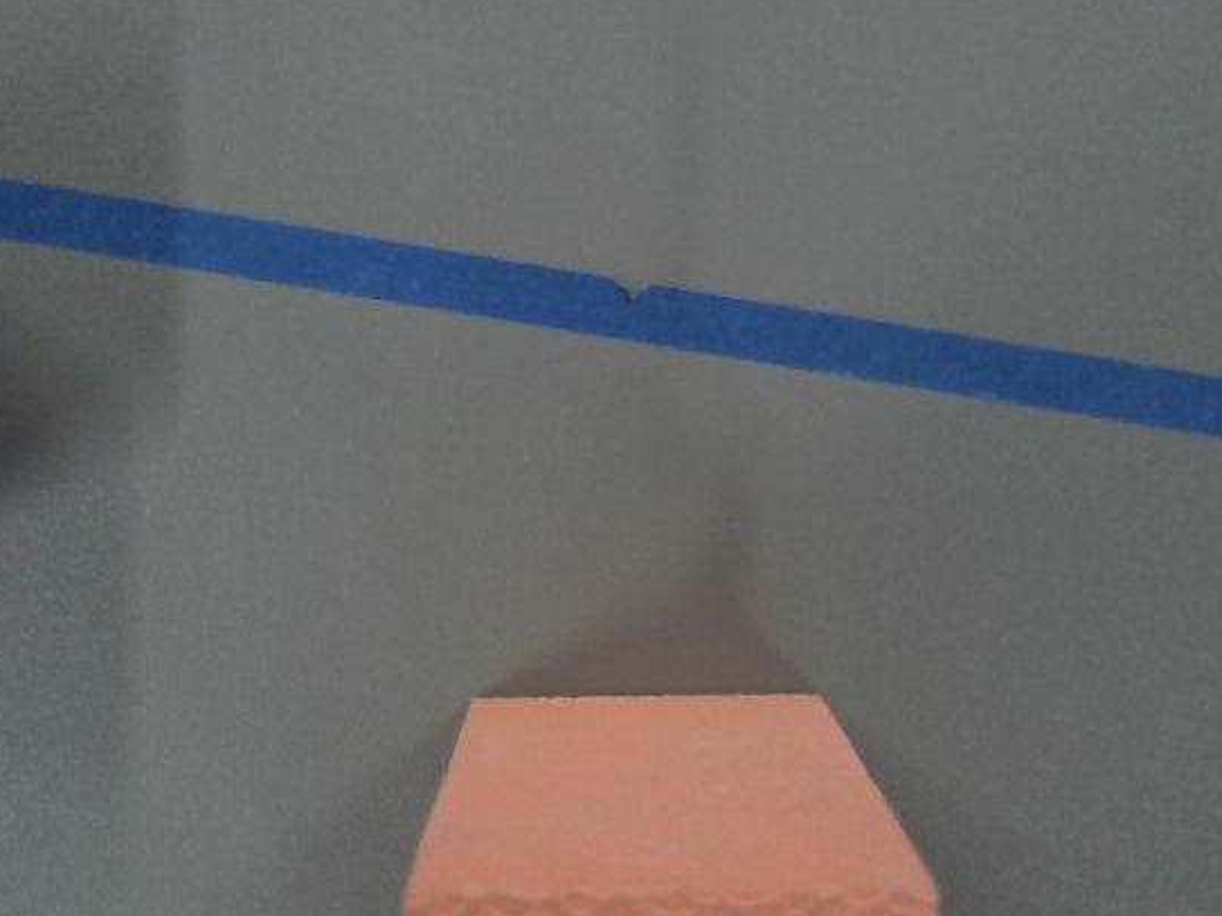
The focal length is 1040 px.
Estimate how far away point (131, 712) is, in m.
0.180
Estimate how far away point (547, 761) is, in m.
0.153
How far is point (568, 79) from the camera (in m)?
0.170
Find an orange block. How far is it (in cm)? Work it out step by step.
Position in the image: (662, 809)
Edges: (428, 819), (896, 819)
Size in pixels = 896 - 428 = 468 px
Real size: about 6.0 cm
Depth = focal length * real size / size in pixels = 1040 * 6.0 / 468 = 13.3 cm
